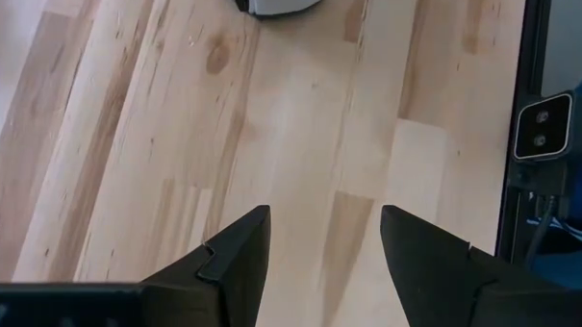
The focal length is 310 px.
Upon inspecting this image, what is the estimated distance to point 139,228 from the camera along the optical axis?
0.793 feet

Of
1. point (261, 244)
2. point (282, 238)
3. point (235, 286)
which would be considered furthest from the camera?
point (282, 238)

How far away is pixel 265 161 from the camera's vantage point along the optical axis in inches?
9.87

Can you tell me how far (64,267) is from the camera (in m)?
0.237

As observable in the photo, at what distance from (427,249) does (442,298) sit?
0.036 feet

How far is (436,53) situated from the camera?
0.873 feet

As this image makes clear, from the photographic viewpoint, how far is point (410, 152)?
0.253 m

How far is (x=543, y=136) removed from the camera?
0.218 metres

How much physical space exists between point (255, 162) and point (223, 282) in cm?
19.3

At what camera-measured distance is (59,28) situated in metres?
0.266

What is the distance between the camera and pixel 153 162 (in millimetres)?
250

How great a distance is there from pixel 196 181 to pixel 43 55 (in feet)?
0.551

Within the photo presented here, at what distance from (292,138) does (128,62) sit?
151 millimetres

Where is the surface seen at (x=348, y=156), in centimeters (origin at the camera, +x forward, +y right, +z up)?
(25.2, 4.7, 0.6)

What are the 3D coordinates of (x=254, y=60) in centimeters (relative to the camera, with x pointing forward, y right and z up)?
(26.4, -3.1, 8.7)

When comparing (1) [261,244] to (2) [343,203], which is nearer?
(1) [261,244]

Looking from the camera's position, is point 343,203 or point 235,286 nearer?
point 235,286

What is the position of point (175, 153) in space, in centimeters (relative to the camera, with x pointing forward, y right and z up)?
(25.1, -9.2, 0.8)

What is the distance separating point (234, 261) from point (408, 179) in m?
0.212

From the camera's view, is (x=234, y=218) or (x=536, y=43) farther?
(x=536, y=43)

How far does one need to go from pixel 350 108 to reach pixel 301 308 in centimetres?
16.3

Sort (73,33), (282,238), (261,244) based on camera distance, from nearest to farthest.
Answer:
(261,244), (282,238), (73,33)

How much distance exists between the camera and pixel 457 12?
0.894 feet
